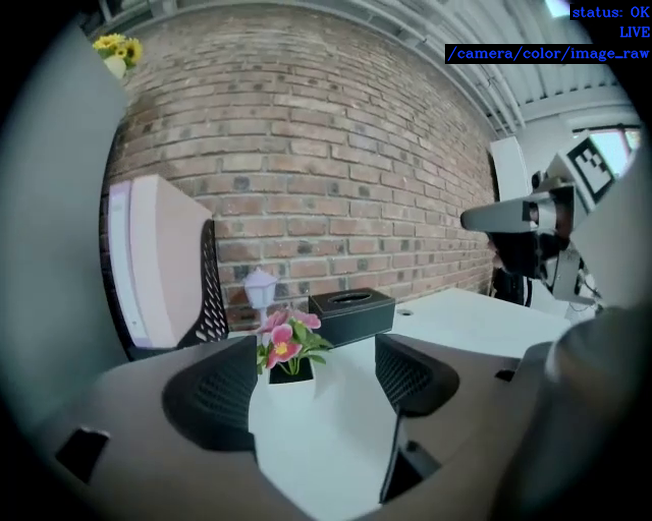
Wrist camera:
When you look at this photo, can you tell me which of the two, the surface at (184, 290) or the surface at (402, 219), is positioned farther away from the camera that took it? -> the surface at (402, 219)
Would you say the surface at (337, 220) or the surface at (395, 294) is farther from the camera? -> the surface at (395, 294)
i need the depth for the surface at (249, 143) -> 13 inches
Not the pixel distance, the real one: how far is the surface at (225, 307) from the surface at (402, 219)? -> 26 inches
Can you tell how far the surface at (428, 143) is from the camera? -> 22 inches
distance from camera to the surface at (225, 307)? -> 15 inches
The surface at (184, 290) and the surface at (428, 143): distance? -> 39 inches
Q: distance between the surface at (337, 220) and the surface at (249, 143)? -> 13 inches
